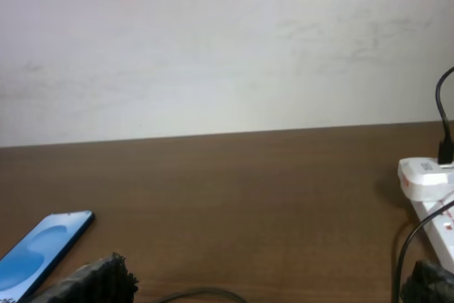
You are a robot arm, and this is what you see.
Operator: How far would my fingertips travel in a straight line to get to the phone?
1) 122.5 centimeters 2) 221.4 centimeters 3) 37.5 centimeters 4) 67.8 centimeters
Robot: 3
